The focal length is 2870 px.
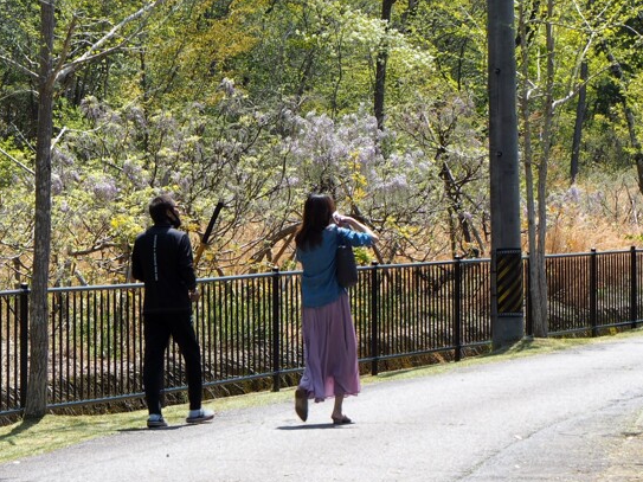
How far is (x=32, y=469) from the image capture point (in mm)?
21054

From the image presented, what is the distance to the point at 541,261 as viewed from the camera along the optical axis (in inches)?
1910

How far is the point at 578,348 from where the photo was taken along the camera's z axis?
43038 mm

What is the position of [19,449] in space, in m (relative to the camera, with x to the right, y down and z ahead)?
(-2.48, 1.71, 23.65)

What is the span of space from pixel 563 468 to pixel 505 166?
2313cm

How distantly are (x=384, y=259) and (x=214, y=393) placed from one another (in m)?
15.6

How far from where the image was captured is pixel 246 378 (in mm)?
32876

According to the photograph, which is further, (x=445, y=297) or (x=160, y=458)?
(x=445, y=297)

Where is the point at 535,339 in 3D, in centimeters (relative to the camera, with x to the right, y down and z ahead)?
(343, 157, 4604)

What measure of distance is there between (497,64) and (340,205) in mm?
7354

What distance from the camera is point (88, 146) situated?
4648cm

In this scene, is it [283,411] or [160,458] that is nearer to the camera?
[160,458]

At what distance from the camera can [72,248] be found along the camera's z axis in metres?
39.0

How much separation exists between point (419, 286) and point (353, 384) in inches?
619

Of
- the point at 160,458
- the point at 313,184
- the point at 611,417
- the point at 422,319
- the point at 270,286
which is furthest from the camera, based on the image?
the point at 313,184

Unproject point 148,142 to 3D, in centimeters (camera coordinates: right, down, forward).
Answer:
(-278, -158, 4612)

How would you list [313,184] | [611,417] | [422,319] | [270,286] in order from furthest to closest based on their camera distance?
[313,184] → [422,319] → [270,286] → [611,417]

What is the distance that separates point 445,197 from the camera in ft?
184

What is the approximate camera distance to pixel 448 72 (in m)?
75.3

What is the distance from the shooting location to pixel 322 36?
2866 inches

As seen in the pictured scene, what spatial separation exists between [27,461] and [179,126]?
81.8ft

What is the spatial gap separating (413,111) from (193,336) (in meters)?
33.7

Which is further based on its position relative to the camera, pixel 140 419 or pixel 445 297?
pixel 445 297
